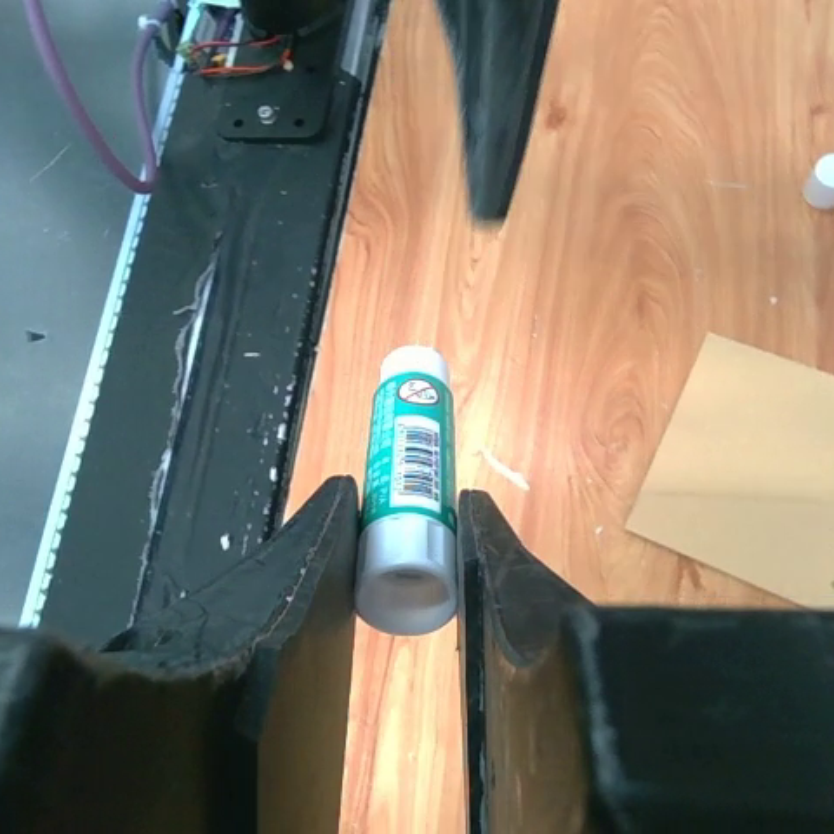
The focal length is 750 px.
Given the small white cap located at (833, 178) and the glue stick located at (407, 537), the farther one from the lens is the small white cap.
